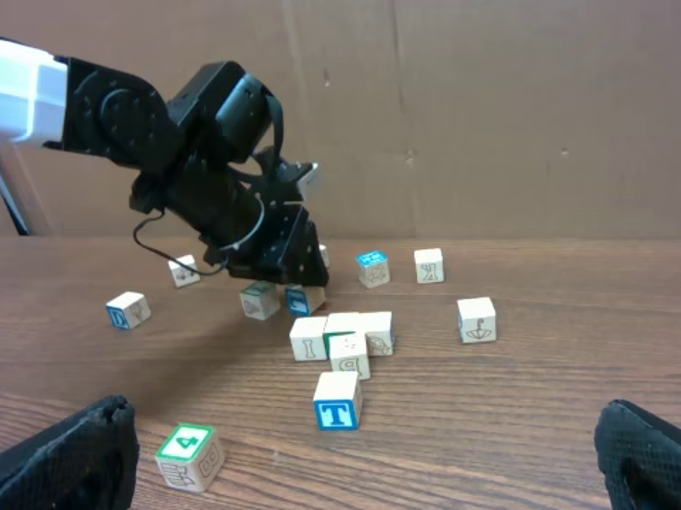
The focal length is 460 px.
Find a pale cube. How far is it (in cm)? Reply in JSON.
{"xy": [128, 306], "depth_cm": 51.1}
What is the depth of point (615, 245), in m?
0.551
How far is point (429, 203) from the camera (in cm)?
62.0
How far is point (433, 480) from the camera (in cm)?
29.3
